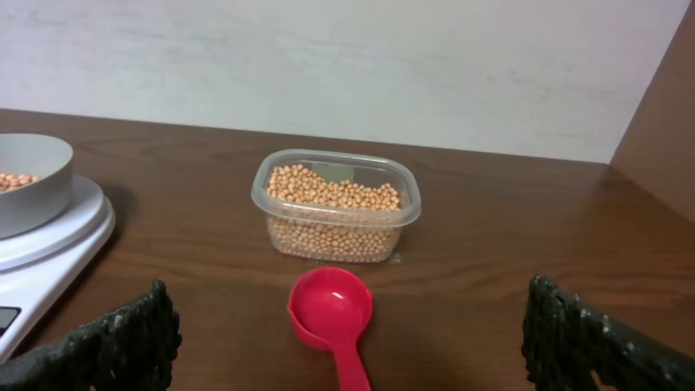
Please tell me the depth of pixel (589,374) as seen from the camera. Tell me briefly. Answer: 0.065 m.
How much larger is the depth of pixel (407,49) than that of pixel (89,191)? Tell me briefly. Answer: Pixel (407,49) sits 0.208 m further back.
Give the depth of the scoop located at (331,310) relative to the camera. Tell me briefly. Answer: Looks like 0.287 m.
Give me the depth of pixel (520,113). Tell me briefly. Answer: That's 0.621 m.
